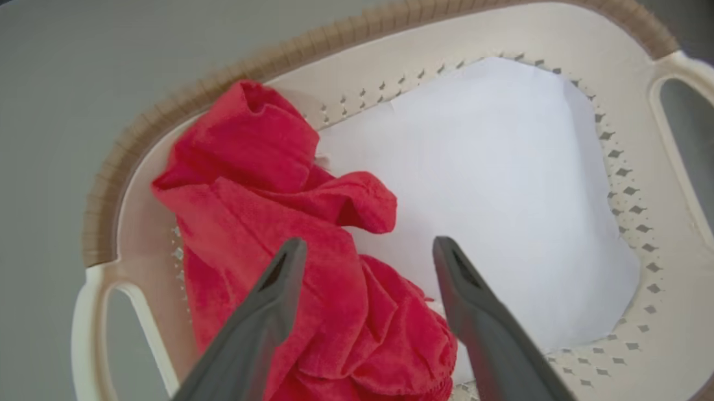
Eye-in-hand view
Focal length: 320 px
(1) what is distance of pixel (526, 92) to the camera
No need to be exact.
Solution: Roughly 20 centimetres.
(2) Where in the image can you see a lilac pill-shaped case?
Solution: Lilac pill-shaped case not visible.
(3) Quick one: pixel (163, 355) or the white liner located at (486, 188), which is farther out from the camera?
Solution: The white liner located at (486, 188).
(4) need distance pixel (159, 337) to the crumpled red garment located at (330, 298)
No need to be exact.
Solution: Roughly 9 centimetres.
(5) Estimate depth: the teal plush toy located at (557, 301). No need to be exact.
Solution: Can't see any teal plush toy.
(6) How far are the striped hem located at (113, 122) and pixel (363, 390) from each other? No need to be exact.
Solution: Not in frame.
